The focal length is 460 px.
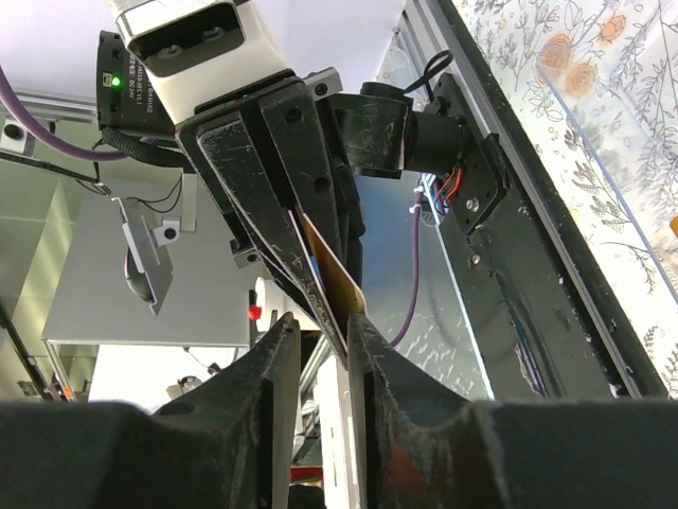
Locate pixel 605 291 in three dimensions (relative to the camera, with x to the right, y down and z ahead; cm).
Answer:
(18.4, 2.5, 32.0)

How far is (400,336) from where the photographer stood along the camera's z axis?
602 millimetres

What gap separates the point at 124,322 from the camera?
2.18m

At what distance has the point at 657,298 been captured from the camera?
0.931 feet

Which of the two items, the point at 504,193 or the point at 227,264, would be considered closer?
the point at 504,193

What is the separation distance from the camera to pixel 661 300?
28.1 centimetres

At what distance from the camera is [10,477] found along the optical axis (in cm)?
3.0

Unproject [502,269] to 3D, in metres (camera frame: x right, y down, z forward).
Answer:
(0.149, 0.014, 0.422)

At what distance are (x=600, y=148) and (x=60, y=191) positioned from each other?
3.31 m

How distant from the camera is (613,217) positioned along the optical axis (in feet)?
1.04

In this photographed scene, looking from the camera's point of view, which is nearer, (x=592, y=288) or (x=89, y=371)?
(x=592, y=288)

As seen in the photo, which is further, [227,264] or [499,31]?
[227,264]

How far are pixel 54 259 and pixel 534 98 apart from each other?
12.152ft

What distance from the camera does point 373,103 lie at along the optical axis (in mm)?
433

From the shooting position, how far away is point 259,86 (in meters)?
0.21

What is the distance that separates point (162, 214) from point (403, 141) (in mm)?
615

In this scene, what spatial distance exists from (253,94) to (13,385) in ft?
16.00

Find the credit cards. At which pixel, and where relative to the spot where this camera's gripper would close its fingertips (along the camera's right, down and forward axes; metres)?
(337, 278), offset (0.004, -0.009, 0.056)
